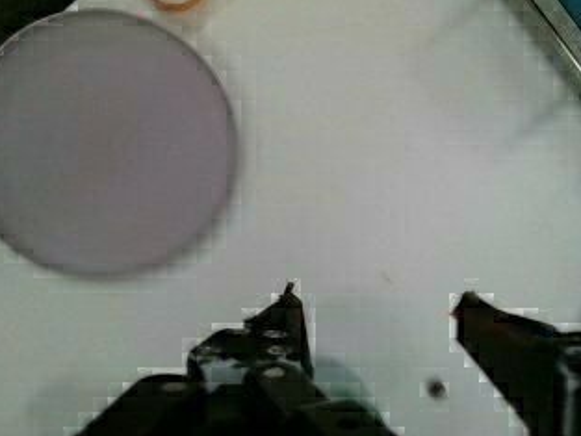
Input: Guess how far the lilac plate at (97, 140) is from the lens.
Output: That's 50.0cm.
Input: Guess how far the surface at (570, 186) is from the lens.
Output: That's 55.0cm.
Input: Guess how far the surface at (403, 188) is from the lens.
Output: That's 54.1cm.
